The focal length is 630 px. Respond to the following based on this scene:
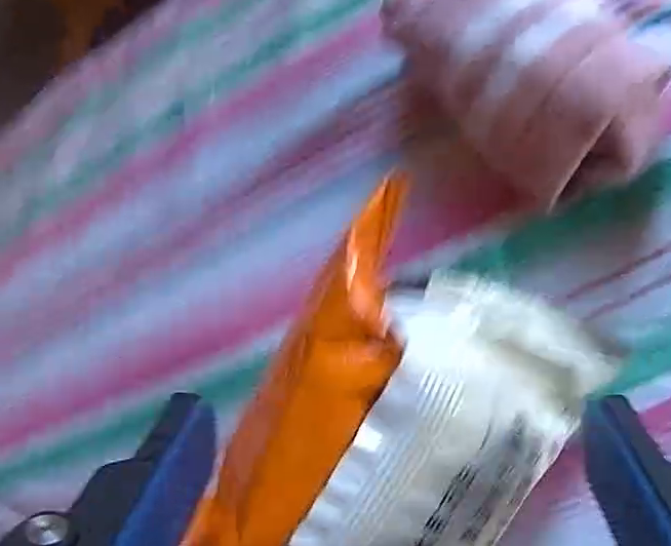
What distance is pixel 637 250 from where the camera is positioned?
0.16 metres

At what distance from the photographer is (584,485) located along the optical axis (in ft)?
0.48

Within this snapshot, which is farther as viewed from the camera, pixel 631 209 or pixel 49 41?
pixel 49 41

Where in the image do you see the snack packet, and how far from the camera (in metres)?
[401,500], 0.119 metres

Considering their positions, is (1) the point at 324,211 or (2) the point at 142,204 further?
(2) the point at 142,204

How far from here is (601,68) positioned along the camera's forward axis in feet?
0.49

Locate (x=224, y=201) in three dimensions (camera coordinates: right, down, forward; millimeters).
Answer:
(-44, -27, 244)

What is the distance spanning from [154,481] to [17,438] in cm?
21.7

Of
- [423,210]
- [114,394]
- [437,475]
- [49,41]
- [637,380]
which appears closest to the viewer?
[437,475]

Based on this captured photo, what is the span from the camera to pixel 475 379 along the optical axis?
0.404 feet

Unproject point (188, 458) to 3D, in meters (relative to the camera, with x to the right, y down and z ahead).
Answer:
(-0.025, 0.031, 0.101)

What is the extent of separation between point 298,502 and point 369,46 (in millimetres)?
175

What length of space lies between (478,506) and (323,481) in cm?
3.3

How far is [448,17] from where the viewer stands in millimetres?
171

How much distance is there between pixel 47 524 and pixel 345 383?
0.06 m

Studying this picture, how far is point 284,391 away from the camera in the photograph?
13.0cm

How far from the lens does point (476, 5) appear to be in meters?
0.17

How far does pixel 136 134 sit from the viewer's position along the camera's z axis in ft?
0.95
